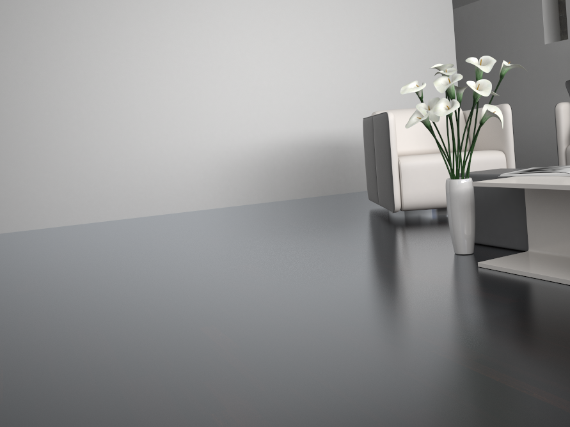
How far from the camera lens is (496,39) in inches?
280

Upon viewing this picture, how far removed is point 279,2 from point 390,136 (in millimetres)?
2293

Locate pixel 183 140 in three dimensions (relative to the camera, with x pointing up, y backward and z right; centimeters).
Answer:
(61, -467, -85)

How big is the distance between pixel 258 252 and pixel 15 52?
2.67 m

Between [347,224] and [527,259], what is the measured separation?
54.5 inches

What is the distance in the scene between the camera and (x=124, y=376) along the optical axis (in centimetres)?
133

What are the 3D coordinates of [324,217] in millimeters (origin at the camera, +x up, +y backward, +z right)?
(-25, -3784, 260)

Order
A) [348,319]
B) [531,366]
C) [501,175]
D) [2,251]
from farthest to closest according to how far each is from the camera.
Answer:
[2,251], [501,175], [348,319], [531,366]

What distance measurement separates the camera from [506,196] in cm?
236

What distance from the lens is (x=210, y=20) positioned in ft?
15.3

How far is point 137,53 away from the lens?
444 cm

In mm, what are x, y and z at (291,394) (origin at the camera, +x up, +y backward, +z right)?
(-359, -1179, 13)

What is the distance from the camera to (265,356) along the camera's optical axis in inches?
54.8

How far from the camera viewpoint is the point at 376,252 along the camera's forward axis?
251cm

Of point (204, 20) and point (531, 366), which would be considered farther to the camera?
point (204, 20)

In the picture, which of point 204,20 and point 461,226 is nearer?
point 461,226

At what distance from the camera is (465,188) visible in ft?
7.53

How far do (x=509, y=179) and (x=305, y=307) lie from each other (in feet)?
3.00

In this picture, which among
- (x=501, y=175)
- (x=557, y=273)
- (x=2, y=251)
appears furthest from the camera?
(x=2, y=251)

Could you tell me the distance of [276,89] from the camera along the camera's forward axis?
501cm

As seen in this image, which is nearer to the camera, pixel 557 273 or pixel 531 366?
pixel 531 366

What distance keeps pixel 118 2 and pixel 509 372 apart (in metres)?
4.13

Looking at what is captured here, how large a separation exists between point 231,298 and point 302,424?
907mm
